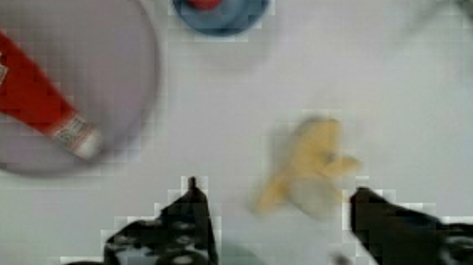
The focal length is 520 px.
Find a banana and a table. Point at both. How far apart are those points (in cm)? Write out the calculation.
Banana: at (309, 168), depth ≈ 59.2 cm
Table: at (406, 72), depth ≈ 59.4 cm
Gap in the image plane ≈ 15.6 cm
Depth gap = 59.4 - 59.2 = 0.2 cm
Distance = √(gap in the image plane² + depth gap²) = √(15.6² + 0.2²) = 15.6 cm
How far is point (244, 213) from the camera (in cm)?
59.1
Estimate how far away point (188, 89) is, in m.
0.592
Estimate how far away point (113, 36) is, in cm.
59.2
